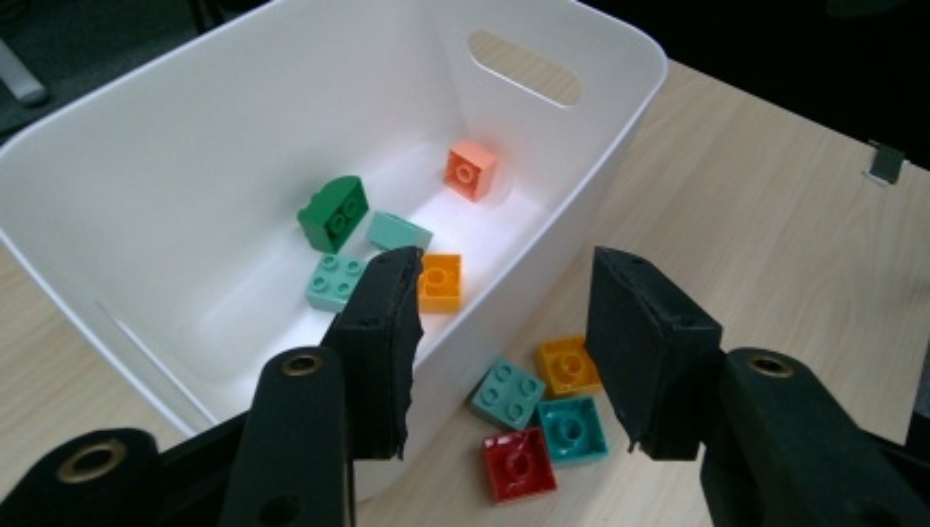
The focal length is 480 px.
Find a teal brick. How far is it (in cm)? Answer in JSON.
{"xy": [507, 394], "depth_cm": 26.5}
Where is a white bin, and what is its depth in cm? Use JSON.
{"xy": [159, 181], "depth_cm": 23.4}
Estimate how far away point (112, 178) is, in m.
0.213
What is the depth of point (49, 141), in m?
0.187
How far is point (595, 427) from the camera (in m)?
0.255
